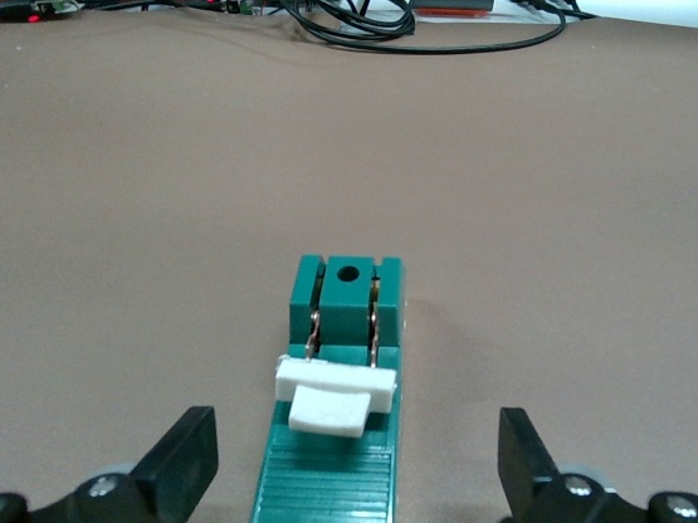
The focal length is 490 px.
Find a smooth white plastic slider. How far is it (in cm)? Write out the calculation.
Pixel: (332, 396)
Edges: (276, 390), (391, 406)
Apparent size = √((391 − 276)² + (406 − 390)²) = 116 px
Physical size ≈ 3.7 cm
Depth = focal length × physical size ÷ apparent size = 490 × 3.7 ÷ 116 = 15.6 cm
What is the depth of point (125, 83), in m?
0.421
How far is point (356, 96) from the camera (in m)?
0.401
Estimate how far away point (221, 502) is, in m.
0.173
